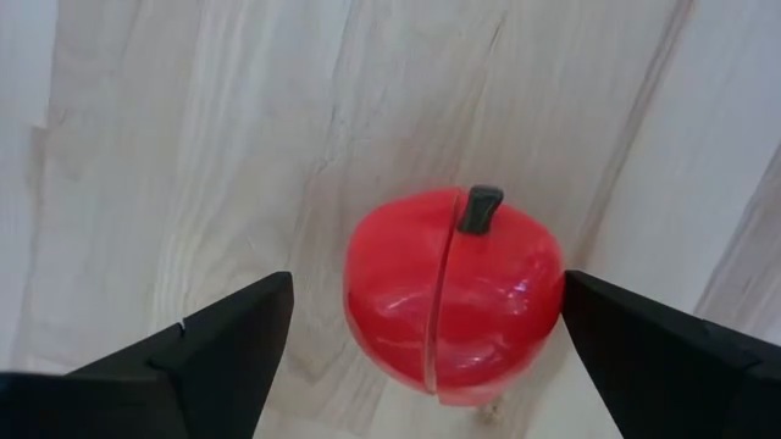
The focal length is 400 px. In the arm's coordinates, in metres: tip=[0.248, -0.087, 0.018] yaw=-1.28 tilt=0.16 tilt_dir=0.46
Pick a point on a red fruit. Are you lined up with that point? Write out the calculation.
Red fruit: at (454, 270)
Spot straight below the gripper: (430, 292)
Error right in the picture ≈ 0.005 m
Error up in the picture ≈ 0.012 m
Picture right, in the arm's axes = (cos(yaw), sin(yaw)) = (cos(-1.28), sin(-1.28)) = (0.287, -0.958)
Picture up, in the arm's axes = (-sin(yaw), cos(yaw)) = (0.958, 0.287)
Move = error right * picture right + error up * picture up = 0.005 * (0.287, -0.958) + 0.012 * (0.958, 0.287) = (0.013, -0.001) m
Goal = tip + move = (0.248, -0.087) + (0.013, -0.001) = (0.261, -0.088) m
Length of the move = sqrt(0.013^2 + (-0.001)^2) = 0.013 m
Lined up (within 0.02 m)? 0.013 < 0.02, so yes
